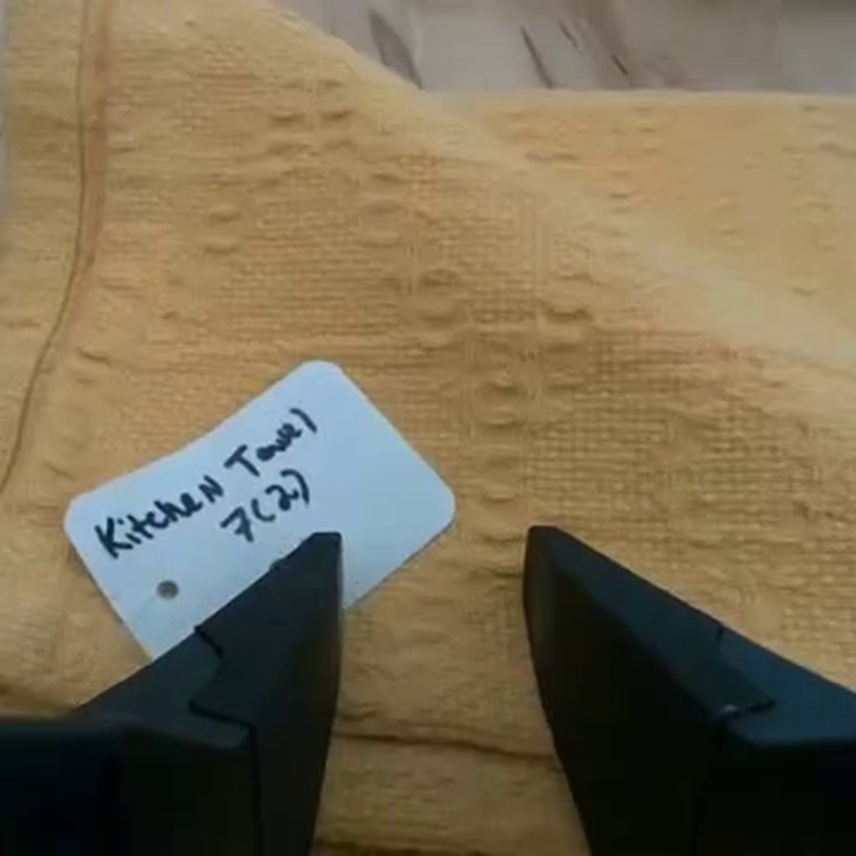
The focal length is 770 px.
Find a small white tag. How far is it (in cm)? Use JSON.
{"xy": [262, 505], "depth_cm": 11.7}
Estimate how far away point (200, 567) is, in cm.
11.2
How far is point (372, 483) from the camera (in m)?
0.118
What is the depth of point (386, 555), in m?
0.112
